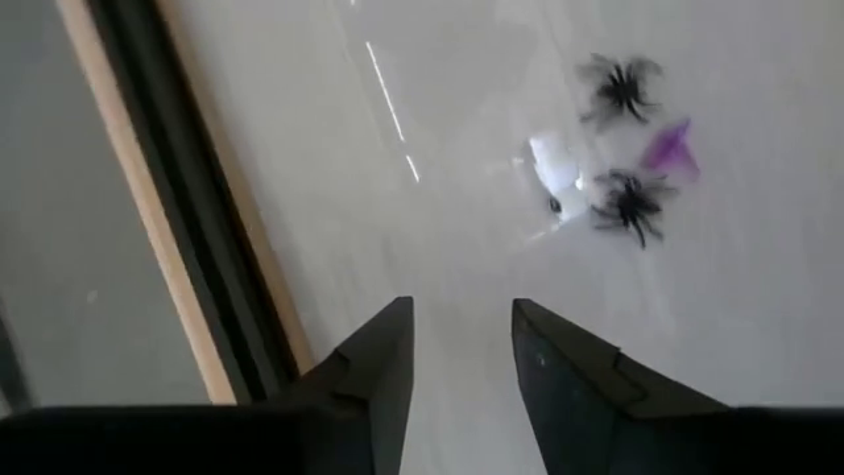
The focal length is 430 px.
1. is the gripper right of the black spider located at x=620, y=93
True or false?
False
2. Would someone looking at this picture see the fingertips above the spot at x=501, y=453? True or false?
True
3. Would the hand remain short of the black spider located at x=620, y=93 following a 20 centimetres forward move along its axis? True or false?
False
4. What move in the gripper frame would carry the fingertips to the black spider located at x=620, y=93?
Right: 6.6 centimetres, then up: 5.3 centimetres, then forward: 8.1 centimetres
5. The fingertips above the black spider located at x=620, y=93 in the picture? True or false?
False
